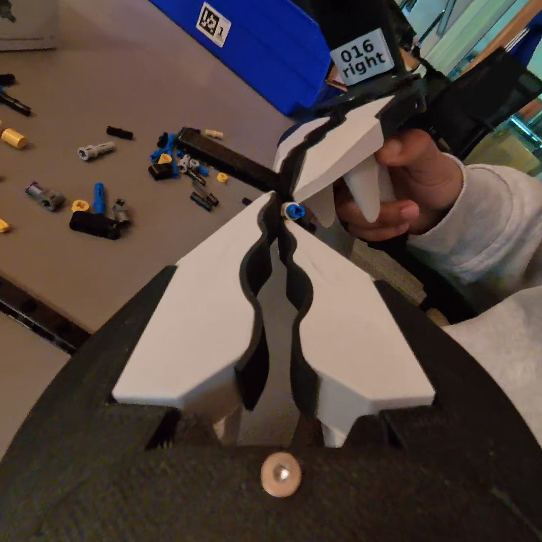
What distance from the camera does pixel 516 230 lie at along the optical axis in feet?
0.975

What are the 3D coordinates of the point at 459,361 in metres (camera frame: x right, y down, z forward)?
(0.040, 0.018, 0.072)

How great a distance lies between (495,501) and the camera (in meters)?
0.049

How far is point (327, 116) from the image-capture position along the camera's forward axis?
0.220m

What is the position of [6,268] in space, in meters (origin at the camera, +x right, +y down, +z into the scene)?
(-0.110, -0.003, 0.148)

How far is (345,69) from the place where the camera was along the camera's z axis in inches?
9.50

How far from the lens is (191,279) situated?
0.311ft

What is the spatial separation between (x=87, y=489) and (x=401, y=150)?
8.35 inches

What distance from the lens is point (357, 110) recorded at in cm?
18.9

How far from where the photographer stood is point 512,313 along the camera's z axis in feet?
0.881

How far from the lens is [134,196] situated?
0.680 feet

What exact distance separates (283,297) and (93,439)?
168 millimetres

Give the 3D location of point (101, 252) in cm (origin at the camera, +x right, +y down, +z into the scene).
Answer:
(-8.5, -1.1, 17.5)

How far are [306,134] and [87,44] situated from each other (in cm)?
22.1

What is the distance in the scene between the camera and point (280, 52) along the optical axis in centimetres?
36.9

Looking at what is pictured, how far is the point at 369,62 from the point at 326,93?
0.697ft
